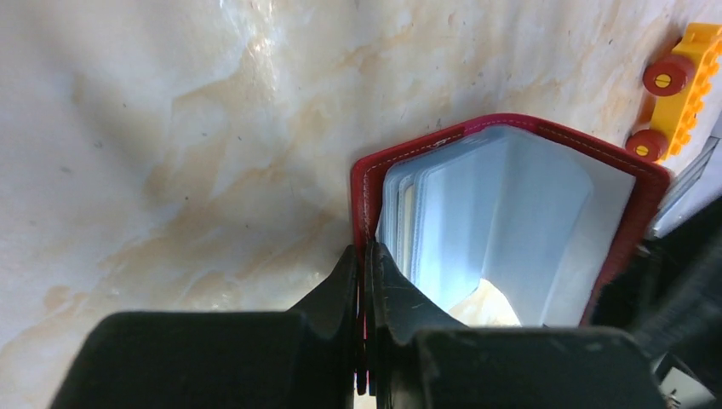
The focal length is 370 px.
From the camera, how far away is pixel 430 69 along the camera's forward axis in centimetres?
13.6

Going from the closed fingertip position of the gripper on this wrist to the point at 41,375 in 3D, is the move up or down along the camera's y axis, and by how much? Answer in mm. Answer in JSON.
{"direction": "down", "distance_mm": 26}

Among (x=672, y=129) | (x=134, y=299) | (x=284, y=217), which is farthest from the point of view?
(x=672, y=129)

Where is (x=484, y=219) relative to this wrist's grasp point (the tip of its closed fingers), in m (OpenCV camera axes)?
(0.060, -0.012, 0.037)

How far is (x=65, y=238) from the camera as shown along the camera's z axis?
8.6 centimetres

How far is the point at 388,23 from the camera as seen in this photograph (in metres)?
0.116

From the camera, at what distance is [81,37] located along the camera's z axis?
7.3cm

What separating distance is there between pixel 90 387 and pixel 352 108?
10.4 cm

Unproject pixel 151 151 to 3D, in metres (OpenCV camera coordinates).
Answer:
(-0.053, -0.013, 0.090)

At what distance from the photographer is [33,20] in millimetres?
68

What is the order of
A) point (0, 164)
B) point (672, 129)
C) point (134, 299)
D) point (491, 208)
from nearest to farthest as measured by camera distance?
point (0, 164), point (134, 299), point (491, 208), point (672, 129)

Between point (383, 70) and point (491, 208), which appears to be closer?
point (383, 70)

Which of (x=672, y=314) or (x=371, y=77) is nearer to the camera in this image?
(x=672, y=314)

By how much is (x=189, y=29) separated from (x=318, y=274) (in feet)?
0.312

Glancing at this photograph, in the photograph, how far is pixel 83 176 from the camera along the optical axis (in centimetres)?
8.3

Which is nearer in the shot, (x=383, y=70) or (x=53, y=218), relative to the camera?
(x=53, y=218)

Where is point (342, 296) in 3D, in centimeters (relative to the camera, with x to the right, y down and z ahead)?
(-0.6, 2.3, 9.4)

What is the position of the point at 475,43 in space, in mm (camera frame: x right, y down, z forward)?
(43, -64, 145)

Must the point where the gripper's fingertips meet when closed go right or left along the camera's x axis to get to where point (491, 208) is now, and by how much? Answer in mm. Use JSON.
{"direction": "right", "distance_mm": 63}

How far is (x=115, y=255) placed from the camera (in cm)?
9.5

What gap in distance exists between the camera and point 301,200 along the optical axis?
0.125 m

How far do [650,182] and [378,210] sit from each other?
105 mm

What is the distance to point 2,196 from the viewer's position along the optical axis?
0.076 m

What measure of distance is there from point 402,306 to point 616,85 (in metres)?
0.251

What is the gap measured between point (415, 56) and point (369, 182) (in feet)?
0.157

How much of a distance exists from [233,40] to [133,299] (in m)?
0.076

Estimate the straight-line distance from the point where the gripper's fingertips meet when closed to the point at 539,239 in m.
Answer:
0.088
